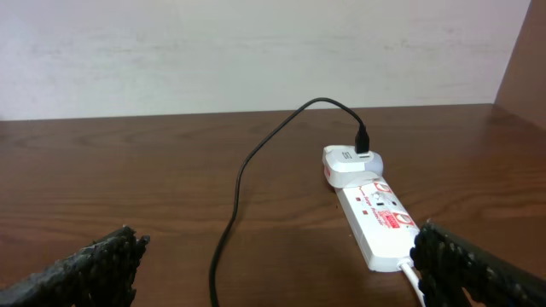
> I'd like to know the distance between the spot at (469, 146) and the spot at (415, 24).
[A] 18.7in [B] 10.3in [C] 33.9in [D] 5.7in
[B]
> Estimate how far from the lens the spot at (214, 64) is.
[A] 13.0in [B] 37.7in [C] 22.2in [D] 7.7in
[C]
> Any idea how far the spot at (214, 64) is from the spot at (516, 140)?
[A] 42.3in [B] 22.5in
[B]
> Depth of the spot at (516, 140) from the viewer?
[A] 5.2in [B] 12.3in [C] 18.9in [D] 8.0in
[C]
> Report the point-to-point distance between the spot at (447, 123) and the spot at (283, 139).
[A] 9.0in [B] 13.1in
[B]
